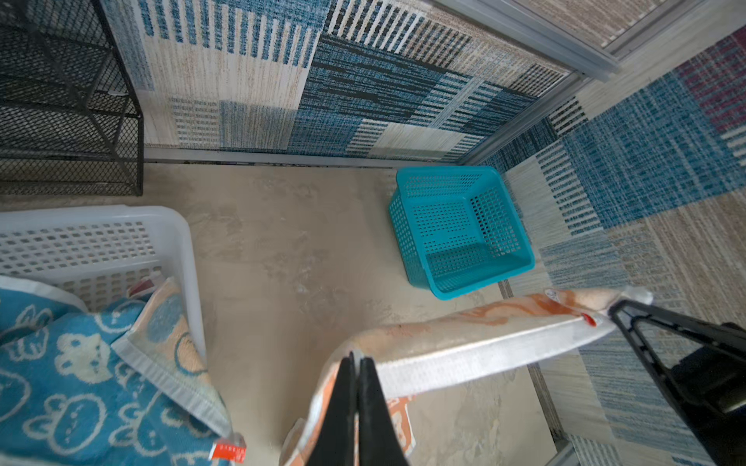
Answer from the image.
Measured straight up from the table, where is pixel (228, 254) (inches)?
0.0 inches

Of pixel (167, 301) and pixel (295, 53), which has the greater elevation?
pixel (295, 53)

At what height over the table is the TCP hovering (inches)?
15.3 inches

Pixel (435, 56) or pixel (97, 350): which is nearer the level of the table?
pixel (97, 350)

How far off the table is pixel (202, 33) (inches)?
8.0 inches

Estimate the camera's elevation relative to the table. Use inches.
19.1 inches

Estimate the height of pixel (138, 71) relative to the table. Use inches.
5.1 inches

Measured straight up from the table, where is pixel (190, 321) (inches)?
4.2 inches

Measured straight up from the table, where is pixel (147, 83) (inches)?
4.5 inches

